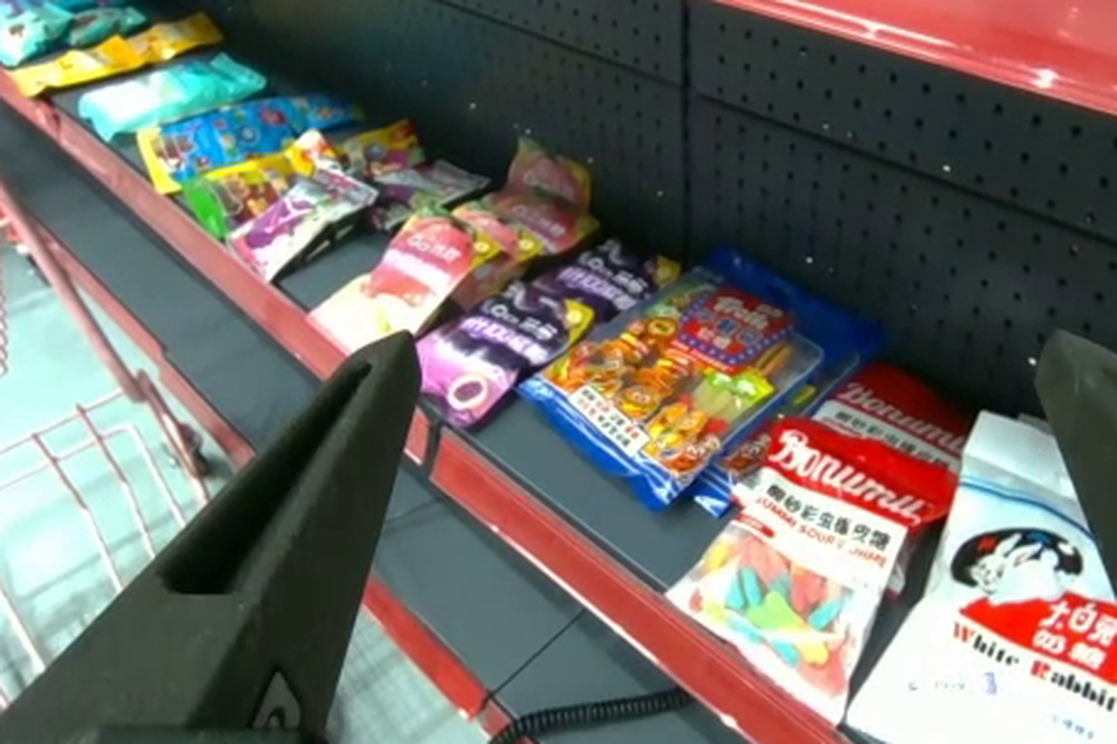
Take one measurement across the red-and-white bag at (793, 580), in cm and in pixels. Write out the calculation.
Physical size ≈ 15.9 cm
Edges: (752, 661), (865, 441)
Apparent size = √((865 − 752)² + (661 − 441)²) = 247 px
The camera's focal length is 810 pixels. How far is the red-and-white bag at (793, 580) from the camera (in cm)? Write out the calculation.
Distance = focal length × physical size ÷ apparent size = 810 × 15.9 ÷ 247 = 52.1 cm
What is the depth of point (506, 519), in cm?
58.2
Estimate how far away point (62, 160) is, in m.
1.615
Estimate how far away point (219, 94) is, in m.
1.009
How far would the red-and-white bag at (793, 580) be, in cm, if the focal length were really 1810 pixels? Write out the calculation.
Distance = focal length × physical size ÷ apparent size = 1810 × 15.9 ÷ 247 = 116.5 cm
